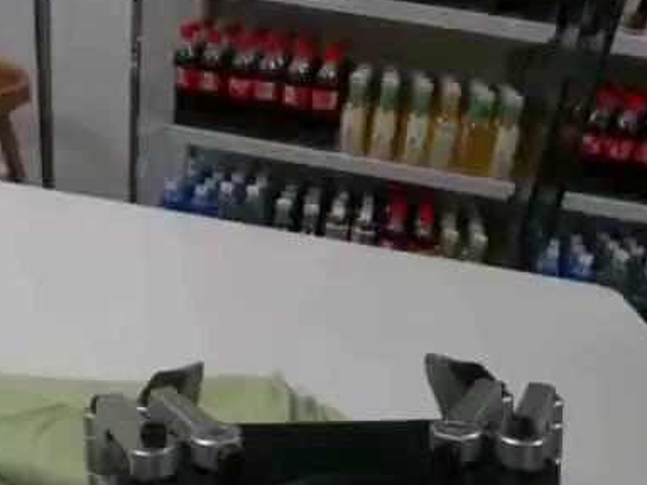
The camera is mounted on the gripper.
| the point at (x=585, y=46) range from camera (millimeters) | 1145 |
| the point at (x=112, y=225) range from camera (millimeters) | 631 |
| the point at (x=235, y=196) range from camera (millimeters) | 1450 |
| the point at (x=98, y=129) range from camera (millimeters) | 2029 |
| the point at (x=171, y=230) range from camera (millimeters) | 641 |
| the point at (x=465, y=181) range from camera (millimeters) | 1352 |
